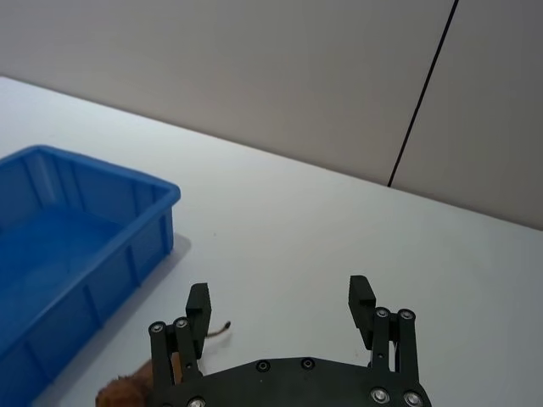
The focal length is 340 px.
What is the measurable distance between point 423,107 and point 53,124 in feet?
1.878

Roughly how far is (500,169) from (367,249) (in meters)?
0.222

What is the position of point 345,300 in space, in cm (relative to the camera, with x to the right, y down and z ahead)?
(7.2, 9.2, 31.6)

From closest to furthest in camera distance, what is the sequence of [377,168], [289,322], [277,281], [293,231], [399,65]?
[289,322] → [277,281] → [293,231] → [399,65] → [377,168]

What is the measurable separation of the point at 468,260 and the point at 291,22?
1.230 ft

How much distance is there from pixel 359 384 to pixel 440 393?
200 mm

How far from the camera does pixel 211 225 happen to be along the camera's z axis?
1.269 ft

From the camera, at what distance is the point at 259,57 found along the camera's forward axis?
49.0 cm

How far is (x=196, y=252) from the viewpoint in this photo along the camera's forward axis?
347mm

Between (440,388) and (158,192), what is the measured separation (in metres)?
0.291

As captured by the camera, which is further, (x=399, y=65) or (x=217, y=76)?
(x=217, y=76)

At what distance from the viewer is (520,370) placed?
27.2 centimetres

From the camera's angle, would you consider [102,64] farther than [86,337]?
Yes

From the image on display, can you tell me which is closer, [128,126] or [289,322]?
[289,322]

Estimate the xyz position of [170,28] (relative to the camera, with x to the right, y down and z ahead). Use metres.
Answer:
(-0.155, -0.275, 0.519)

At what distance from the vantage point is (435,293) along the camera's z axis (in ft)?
1.092

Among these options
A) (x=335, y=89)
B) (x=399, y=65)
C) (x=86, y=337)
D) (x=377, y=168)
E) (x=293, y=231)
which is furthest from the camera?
(x=377, y=168)

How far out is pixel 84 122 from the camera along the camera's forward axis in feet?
1.868

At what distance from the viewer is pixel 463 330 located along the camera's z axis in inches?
11.81

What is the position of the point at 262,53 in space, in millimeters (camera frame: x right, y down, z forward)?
(-10, -219, 485)

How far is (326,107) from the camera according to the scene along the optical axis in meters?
0.488

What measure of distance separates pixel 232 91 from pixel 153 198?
10.94 inches

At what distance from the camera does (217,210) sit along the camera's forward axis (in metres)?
0.411
